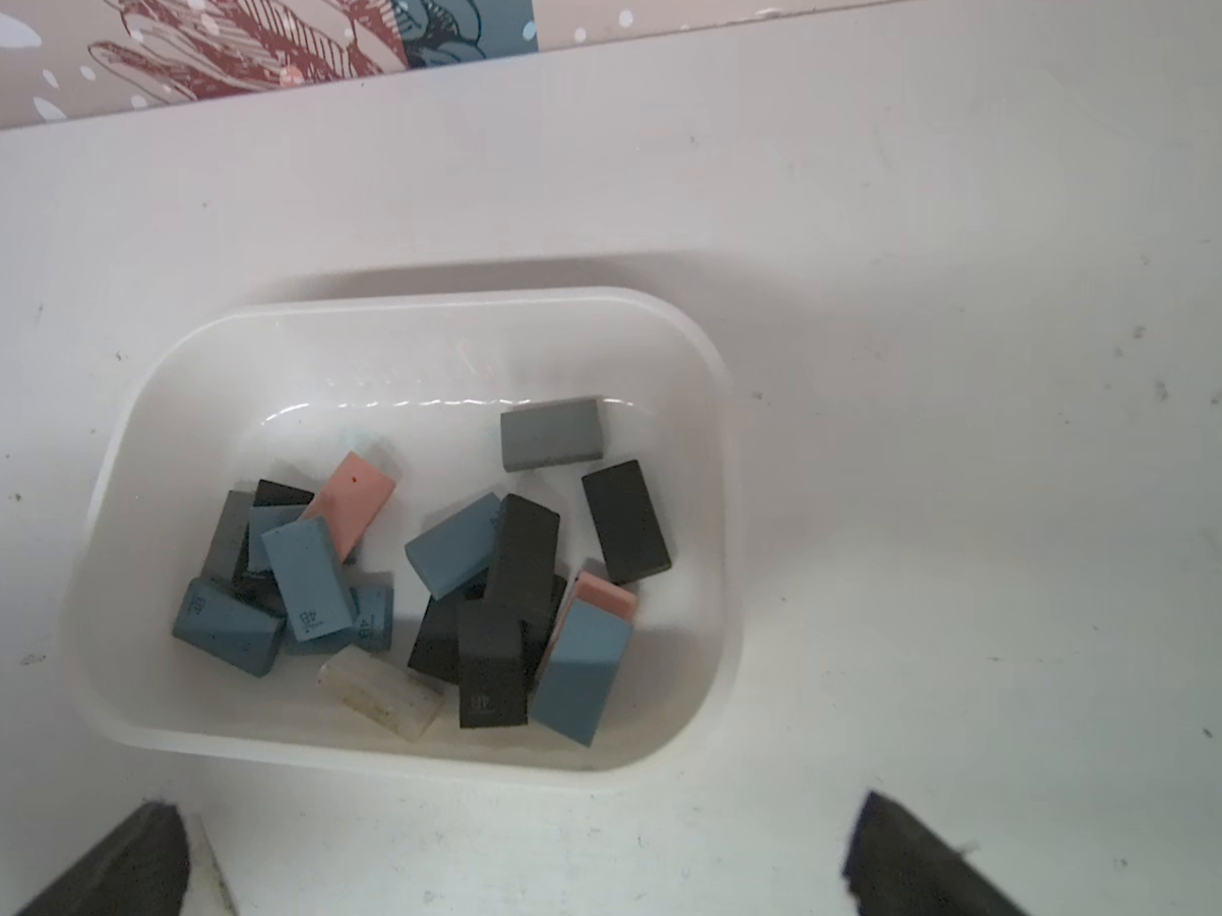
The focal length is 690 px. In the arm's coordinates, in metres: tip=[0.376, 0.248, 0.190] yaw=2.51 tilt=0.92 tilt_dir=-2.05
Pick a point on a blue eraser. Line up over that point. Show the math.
Blue eraser: at (452, 547)
Where the gripper would land: (609, 810)
Gap right in the picture ≈ -0.058 m
Gap up in the picture ≈ 0.091 m
Picture right, in the arm's axes = (cos(yaw), sin(yaw)) = (cos(2.51), sin(2.51)) = (-0.807, 0.590)
Picture up, in the arm's axes = (-sin(yaw), cos(yaw)) = (-0.590, -0.807)
Move = gap right · picture right + gap up · picture up = -0.058 · (-0.807, 0.590) + 0.091 · (-0.590, -0.807) = (-0.007, -0.108) m
Goal = tip + move = (0.376, 0.248) + (-0.007, -0.108) = (0.369, 0.140) m
Distance to move = √((-0.007)² + (-0.108)²) = 0.108 m
Already lined up (within 0.02 m)? 0.108 ≥ 0.02, so no
